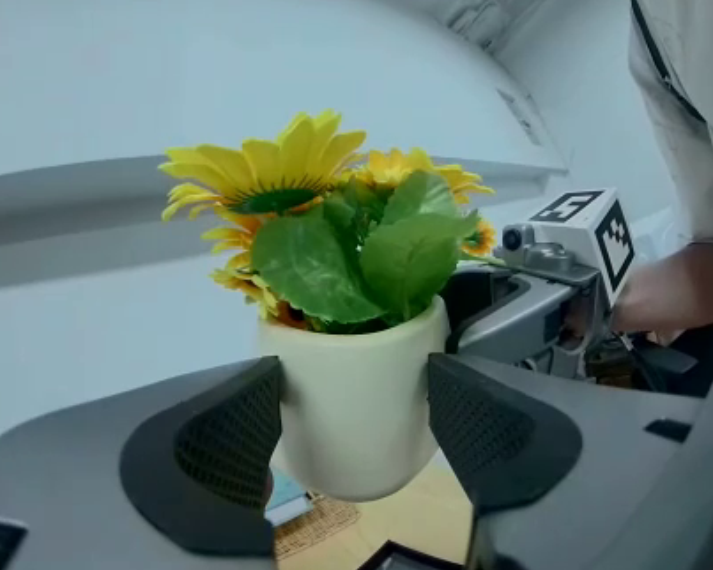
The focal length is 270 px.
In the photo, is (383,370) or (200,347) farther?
(200,347)

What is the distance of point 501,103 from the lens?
59.79 inches

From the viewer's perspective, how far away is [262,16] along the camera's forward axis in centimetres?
57.6

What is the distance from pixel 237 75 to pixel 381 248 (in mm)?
702

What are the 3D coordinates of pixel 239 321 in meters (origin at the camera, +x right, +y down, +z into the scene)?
(-0.250, 0.085, 0.561)

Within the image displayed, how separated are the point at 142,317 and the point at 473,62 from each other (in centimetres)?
255.7

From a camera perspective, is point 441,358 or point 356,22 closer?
point 441,358

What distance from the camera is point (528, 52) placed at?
1812 millimetres

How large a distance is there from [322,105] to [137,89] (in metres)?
0.459

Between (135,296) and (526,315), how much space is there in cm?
62.7

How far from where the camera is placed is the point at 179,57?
417mm

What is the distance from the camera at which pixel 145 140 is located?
366mm

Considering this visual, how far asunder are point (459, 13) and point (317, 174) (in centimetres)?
295.4

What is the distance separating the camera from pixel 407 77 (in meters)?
0.900

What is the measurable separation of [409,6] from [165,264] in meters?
2.482

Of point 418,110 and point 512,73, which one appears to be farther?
point 512,73

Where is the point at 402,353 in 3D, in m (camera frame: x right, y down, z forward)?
(0.016, 0.024, 0.095)

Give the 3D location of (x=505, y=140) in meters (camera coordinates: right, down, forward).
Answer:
(0.873, -0.797, 1.258)

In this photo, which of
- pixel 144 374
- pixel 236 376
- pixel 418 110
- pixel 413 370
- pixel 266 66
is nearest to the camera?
pixel 236 376

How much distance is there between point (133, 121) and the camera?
35.5 centimetres

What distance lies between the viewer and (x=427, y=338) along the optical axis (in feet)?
0.332

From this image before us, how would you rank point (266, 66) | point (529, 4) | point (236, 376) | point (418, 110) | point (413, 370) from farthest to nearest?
point (529, 4) → point (418, 110) → point (266, 66) → point (413, 370) → point (236, 376)

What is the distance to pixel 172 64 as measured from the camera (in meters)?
0.407
